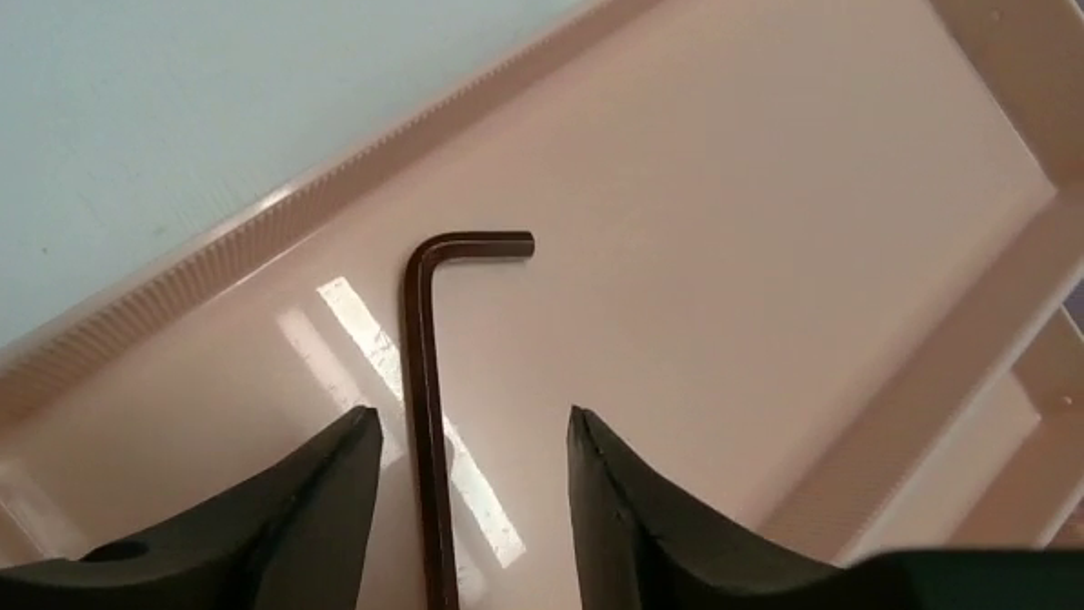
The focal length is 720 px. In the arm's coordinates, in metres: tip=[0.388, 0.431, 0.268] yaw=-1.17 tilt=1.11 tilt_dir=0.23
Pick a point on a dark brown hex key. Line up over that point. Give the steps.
Dark brown hex key: at (422, 445)
Spot straight below the gripper: (422, 438)
Error right in the image ~ 0.001 m
Error up in the image ~ -0.001 m
Image right, in the arm's axes = (cos(yaw), sin(yaw)) = (cos(-1.17), sin(-1.17)) = (0.390, -0.921)
Image up, in the arm's axes = (-sin(yaw), cos(yaw)) = (0.921, 0.390)
Move = error right * image right + error up * image up = 0.001 * (0.390, -0.921) + (-0.001) * (0.921, 0.390) = (-0.001, -0.001) m
Target = tip + move = (0.388, 0.431) + (-0.001, -0.001) = (0.387, 0.430) m
Distance to move = sqrt((-0.001)**2 + (-0.001)**2) = 0.001 m
Lined up before moving (within 0.02 m)? 0.001 < 0.02, so yes
